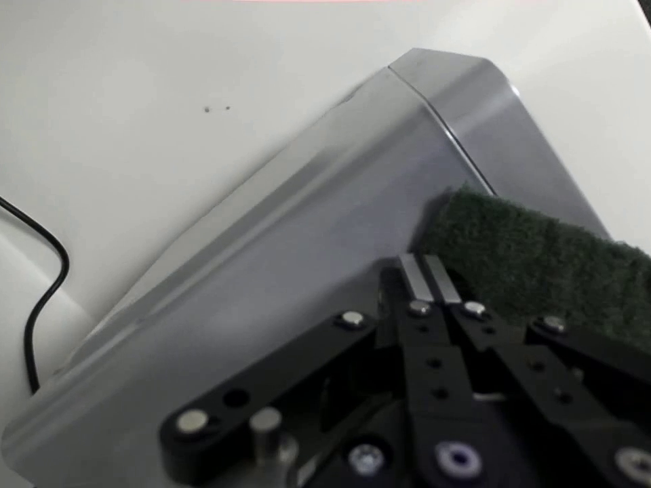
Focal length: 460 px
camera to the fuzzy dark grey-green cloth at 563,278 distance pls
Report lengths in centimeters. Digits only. 16.0
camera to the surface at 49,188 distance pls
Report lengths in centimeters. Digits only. 43.7
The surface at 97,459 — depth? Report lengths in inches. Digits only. 8.6
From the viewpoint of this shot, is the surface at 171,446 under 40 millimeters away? No
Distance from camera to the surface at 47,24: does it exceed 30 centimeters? Yes
